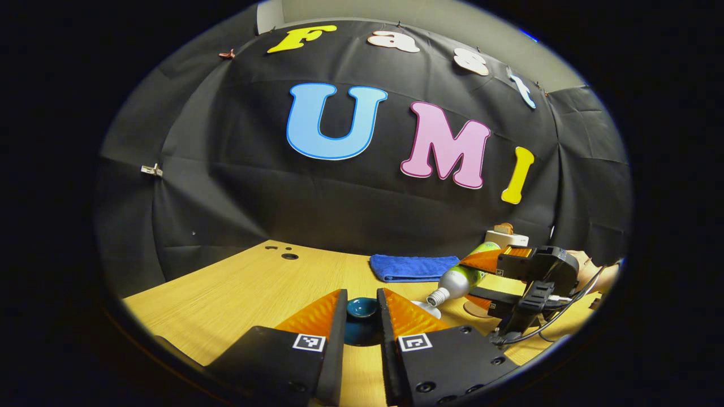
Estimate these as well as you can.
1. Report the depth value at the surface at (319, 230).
26.2 in
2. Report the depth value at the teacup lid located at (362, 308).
4.6 in
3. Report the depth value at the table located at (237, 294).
9.4 in
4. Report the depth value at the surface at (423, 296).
15.3 in
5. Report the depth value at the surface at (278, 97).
19.6 in
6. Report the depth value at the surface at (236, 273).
12.6 in
